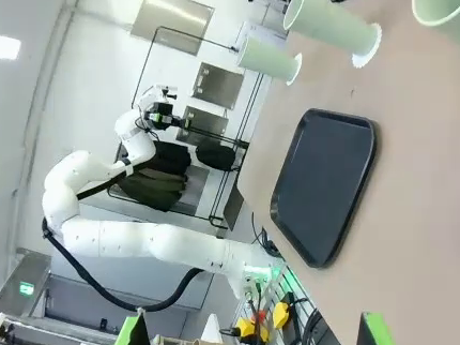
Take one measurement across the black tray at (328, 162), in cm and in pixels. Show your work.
Physical span ≈ 26.7 cm
Edge pixels: (296, 249), (346, 114)
Apparent span = √((346 − 296)² + (249 − 114)²) = 144 px
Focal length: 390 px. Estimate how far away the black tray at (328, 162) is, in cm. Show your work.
Distance = focal length × physical span ÷ apparent span = 390 × 26.7 ÷ 144 = 72.3 cm
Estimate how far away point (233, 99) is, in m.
4.407
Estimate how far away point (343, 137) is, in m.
0.675
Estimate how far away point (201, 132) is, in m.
4.448
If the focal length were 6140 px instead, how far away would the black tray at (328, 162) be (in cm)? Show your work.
Distance = focal length × physical span ÷ apparent span = 6140 × 26.7 ÷ 144 = 1138.5 cm
